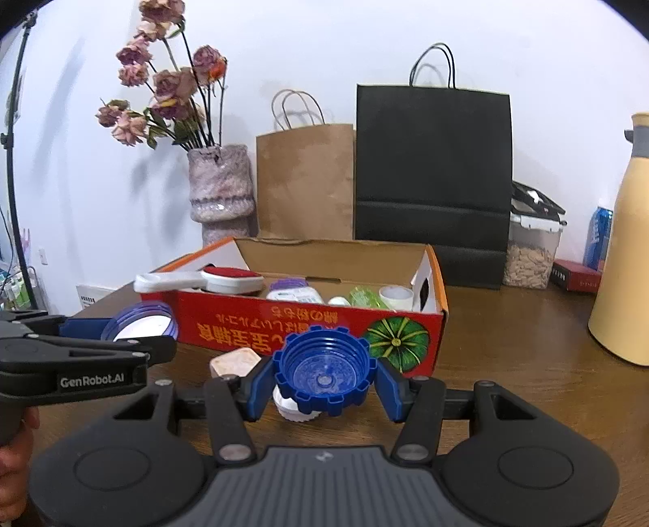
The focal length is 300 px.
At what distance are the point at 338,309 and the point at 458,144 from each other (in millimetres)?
340

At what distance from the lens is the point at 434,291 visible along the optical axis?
29.1 cm

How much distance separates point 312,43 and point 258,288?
51.1 cm

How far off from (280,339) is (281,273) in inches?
9.73

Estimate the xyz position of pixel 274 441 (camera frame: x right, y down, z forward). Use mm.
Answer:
(-37, 109, 199)

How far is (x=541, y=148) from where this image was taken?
1.410 feet

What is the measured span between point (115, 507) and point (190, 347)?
305 millimetres

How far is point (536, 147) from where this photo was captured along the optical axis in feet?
1.42

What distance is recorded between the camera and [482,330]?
33.2 cm

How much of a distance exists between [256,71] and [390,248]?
0.49 metres

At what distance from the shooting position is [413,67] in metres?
0.42

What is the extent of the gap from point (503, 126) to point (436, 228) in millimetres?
205

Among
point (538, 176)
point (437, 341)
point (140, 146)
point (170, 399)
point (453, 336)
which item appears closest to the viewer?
point (170, 399)

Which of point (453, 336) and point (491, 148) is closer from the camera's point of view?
point (453, 336)

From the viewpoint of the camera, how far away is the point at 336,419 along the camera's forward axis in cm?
22.0

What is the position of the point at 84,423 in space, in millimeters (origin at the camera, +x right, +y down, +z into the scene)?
(-222, 120, 190)

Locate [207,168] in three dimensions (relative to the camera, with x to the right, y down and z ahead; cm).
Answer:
(-22.2, -23.2, 49.7)

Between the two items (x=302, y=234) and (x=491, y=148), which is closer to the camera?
(x=491, y=148)

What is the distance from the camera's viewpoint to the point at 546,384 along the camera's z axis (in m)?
0.23

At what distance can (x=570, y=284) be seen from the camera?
0.41m

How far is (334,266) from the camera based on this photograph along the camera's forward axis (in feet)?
1.57

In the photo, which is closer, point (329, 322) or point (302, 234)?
point (329, 322)

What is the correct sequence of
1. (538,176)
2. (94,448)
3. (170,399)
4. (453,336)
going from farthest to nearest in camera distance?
(538,176)
(453,336)
(170,399)
(94,448)
